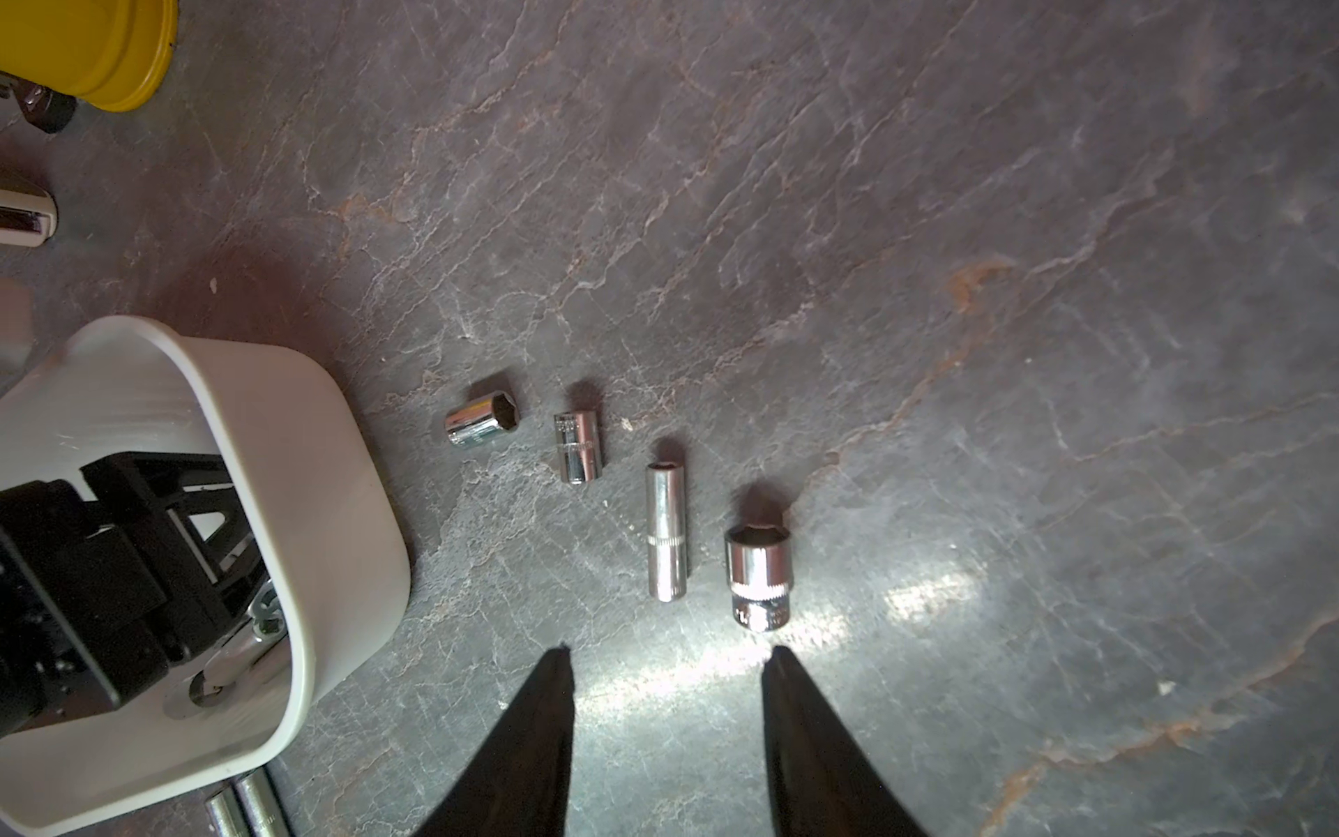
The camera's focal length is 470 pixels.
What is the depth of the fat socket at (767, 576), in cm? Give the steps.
Actual size ≈ 2.2 cm
Opposite edges: (727, 579), (792, 575)
Size in the image = sqrt((792 - 727)^2 + (579 - 575)^2) = 65 px
Depth = focal length * actual size / size in the image = 470 * 2.2 / 65 = 15.9 cm
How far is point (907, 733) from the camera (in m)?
0.17
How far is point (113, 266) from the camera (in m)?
0.26
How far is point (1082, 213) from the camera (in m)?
0.14
